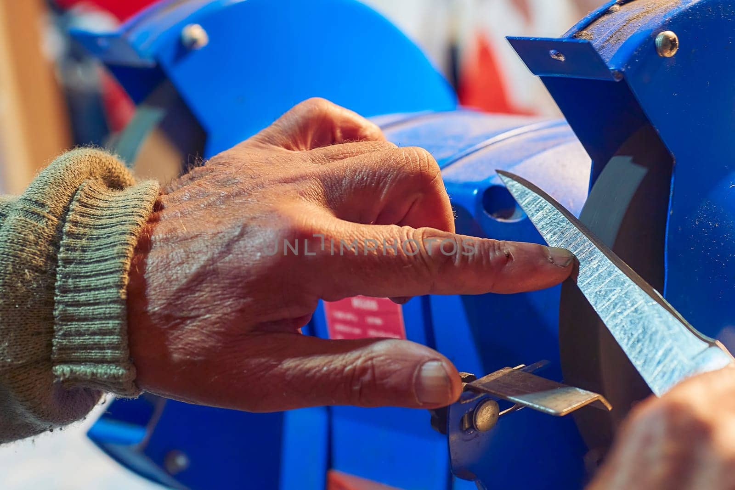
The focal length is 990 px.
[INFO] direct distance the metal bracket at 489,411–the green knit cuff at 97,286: 169 mm
